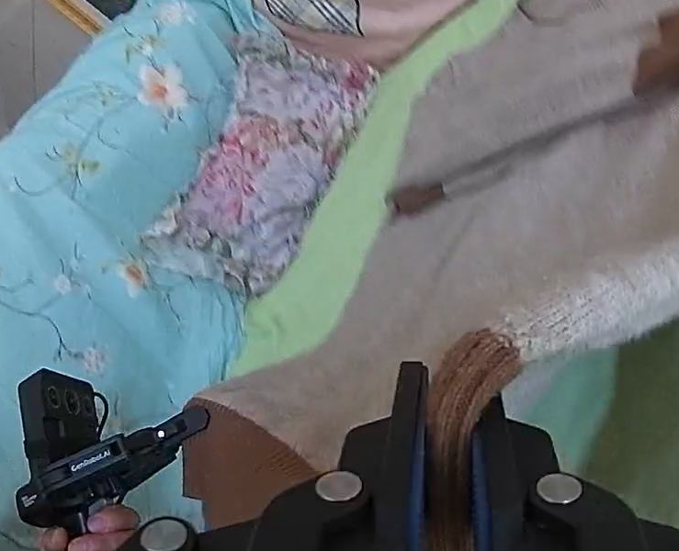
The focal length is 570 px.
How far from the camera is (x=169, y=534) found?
8.0cm

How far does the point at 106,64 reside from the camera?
88.7 centimetres

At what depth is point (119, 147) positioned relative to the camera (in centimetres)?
84.2

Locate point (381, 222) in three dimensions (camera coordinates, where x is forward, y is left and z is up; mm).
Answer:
(613, -45, 57)

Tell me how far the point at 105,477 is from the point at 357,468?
377mm

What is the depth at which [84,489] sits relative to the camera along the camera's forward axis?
15.26 inches

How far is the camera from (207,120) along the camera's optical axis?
94.1 centimetres

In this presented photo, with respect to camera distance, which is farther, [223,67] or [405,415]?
[223,67]

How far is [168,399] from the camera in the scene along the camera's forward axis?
750 mm

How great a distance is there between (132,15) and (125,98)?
22.1cm

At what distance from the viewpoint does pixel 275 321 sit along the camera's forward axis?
2.477 ft

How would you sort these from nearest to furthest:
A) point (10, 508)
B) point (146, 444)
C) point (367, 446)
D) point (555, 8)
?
1. point (367, 446)
2. point (146, 444)
3. point (555, 8)
4. point (10, 508)

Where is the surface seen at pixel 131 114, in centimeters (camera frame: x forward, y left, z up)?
(86.7, 35.0, 25.5)

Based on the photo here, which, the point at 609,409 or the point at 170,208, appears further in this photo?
the point at 170,208

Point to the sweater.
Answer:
[632,141]

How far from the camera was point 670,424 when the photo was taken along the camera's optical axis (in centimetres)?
18.5

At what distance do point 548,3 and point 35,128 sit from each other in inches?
30.20

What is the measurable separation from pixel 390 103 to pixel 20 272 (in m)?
0.593

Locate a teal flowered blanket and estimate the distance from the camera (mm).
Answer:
(53, 224), 748 mm

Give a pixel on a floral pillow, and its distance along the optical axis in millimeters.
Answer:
(274, 169), 896 millimeters
